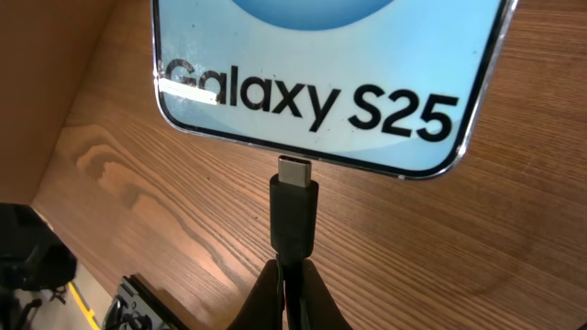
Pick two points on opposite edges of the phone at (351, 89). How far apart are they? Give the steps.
Real size ≈ 7.2 cm
Opposite edges: (155, 89), (484, 89)
Apparent size = 484 - 155 = 329 px
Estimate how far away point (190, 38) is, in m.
0.067
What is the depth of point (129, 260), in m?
0.490
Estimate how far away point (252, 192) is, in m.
0.403
